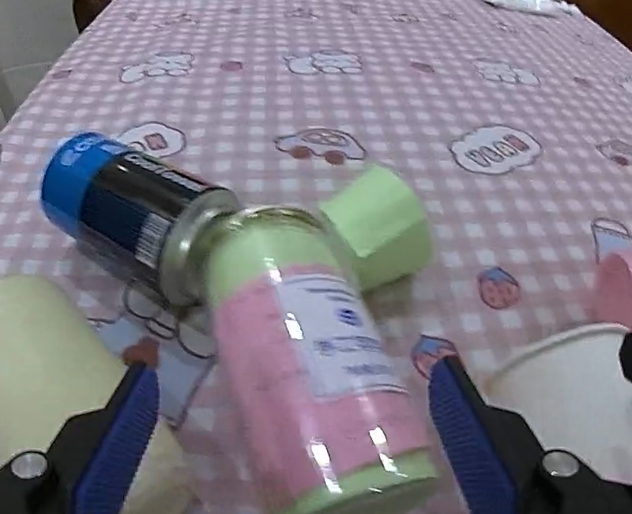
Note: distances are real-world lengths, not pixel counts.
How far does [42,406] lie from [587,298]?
29.7cm

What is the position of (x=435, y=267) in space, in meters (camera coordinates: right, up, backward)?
(0.072, -0.007, -0.288)

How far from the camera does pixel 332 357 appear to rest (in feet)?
0.542

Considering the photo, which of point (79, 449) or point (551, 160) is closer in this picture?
point (79, 449)

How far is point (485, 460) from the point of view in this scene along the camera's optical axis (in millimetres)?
85

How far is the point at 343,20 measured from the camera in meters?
0.577

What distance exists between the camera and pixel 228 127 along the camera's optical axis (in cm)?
38.4

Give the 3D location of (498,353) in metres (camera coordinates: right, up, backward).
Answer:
(0.098, -0.052, -0.247)

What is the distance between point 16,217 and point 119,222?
0.454ft

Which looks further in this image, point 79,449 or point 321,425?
point 321,425

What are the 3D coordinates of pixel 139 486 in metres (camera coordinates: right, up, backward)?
(-0.055, -0.073, -0.135)

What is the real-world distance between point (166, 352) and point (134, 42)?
437mm

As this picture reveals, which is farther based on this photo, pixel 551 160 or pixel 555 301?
pixel 551 160

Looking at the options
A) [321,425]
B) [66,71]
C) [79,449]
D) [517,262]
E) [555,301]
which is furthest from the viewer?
[66,71]

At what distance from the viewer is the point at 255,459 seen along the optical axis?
0.164 m

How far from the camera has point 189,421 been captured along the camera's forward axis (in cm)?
21.4

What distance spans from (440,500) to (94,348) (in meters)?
0.159

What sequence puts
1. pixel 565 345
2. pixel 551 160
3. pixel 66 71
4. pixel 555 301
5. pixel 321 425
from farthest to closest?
pixel 66 71, pixel 551 160, pixel 555 301, pixel 565 345, pixel 321 425

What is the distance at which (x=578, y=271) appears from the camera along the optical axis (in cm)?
29.0

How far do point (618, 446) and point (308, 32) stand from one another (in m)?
0.532

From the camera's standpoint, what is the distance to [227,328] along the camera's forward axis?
0.195m

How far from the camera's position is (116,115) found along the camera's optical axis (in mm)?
398

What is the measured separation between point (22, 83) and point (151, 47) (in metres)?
1.114
